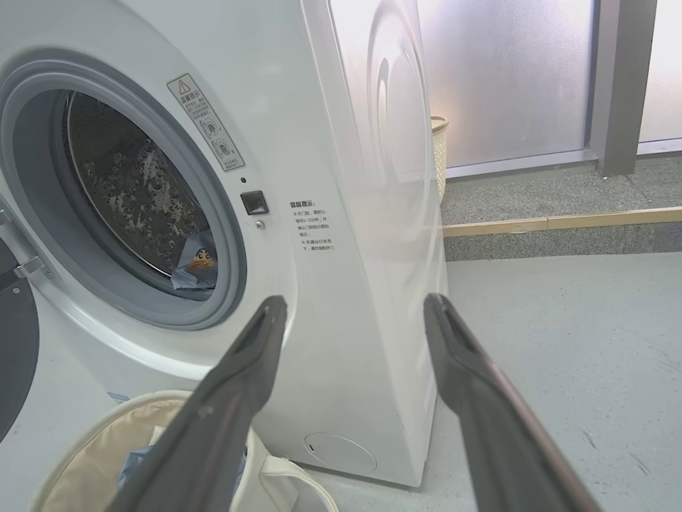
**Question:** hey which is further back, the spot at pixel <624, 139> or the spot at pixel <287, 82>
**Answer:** the spot at pixel <624, 139>

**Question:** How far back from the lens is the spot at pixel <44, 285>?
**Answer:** 50.2 centimeters

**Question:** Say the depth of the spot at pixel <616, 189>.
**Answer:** 81.5 centimeters

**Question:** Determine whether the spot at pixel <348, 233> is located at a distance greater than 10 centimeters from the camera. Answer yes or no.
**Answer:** yes

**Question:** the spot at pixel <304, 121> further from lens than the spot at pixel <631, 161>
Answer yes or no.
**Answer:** no

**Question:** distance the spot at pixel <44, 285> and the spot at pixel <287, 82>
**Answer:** 50.0 centimeters

